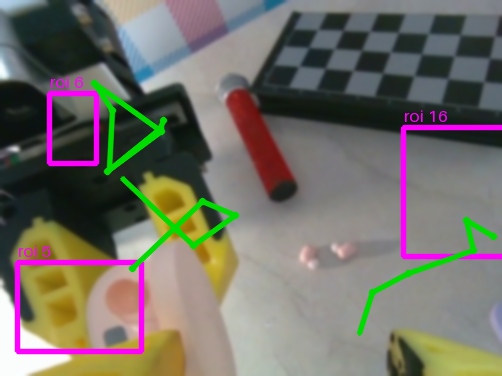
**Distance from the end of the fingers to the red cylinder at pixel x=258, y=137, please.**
approx. 0.402 meters

